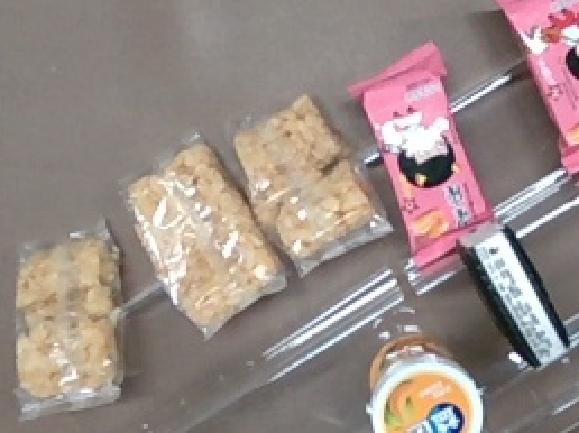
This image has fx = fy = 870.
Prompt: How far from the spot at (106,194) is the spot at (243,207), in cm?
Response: approximately 10.4 cm

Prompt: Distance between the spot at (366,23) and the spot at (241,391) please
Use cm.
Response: approximately 26.2 cm

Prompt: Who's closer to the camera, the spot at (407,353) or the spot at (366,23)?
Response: the spot at (407,353)

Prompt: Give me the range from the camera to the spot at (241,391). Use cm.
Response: approximately 59.2 cm

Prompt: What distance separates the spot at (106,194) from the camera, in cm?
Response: approximately 59.7 cm

